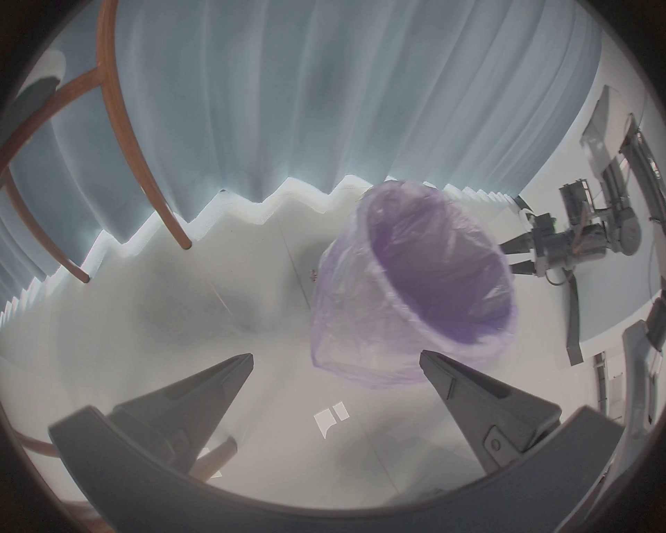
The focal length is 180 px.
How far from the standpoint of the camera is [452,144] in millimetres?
523

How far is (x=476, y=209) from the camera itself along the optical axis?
76.9 cm

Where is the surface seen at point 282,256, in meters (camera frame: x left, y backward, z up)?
(0.116, -0.404, 0.025)

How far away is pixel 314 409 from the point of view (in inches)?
10.09

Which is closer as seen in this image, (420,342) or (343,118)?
(420,342)

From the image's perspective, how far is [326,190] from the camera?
0.494m

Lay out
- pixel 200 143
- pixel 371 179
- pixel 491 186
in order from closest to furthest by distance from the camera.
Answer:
1. pixel 200 143
2. pixel 371 179
3. pixel 491 186

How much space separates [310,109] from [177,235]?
41.7 cm

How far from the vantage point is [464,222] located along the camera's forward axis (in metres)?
0.218

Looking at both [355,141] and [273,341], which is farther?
[355,141]

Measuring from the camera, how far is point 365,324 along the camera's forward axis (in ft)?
0.443

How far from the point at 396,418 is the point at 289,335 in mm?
259

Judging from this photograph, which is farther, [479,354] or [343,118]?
[343,118]

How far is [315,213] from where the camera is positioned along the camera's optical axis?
19.65 inches

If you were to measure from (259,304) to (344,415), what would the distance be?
261mm

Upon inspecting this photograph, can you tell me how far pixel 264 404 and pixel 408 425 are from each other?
267 millimetres

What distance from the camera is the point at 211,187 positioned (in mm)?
381

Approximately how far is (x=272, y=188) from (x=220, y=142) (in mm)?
173

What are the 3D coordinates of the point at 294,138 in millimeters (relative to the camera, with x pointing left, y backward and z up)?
(100, -400, 334)

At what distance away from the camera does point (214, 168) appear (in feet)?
1.186

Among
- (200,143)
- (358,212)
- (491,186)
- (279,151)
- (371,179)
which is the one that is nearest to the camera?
(358,212)

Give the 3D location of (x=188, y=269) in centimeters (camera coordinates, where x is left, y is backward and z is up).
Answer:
(32.4, -33.5, -0.5)

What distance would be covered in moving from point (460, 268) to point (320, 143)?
0.415 m
